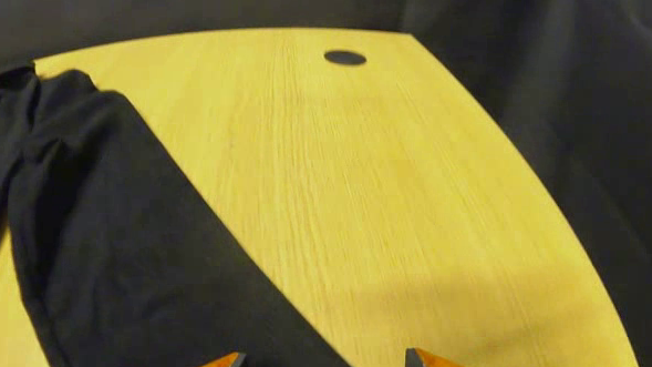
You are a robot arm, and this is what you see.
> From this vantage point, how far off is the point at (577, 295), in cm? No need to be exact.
19
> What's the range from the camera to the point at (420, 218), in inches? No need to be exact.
9
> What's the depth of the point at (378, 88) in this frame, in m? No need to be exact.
0.37
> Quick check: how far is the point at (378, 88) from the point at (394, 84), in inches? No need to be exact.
1
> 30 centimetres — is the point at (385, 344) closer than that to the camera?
Yes.
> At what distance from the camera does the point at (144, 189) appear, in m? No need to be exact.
0.24
